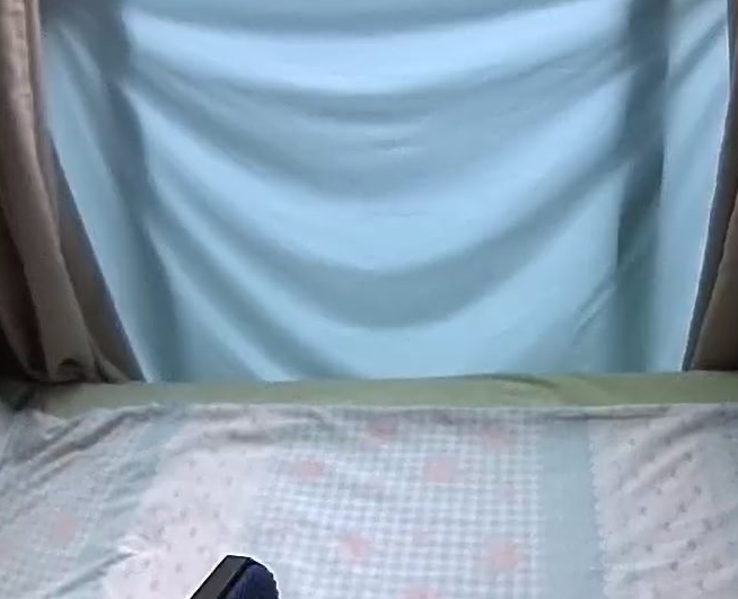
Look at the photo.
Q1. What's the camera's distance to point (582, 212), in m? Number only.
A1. 1.14

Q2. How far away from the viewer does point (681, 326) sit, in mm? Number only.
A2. 1164

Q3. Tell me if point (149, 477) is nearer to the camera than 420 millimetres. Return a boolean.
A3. False

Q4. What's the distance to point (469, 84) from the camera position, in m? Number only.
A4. 1.09

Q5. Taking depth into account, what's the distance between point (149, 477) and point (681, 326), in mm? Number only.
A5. 934

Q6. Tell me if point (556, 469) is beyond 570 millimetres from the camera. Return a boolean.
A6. True

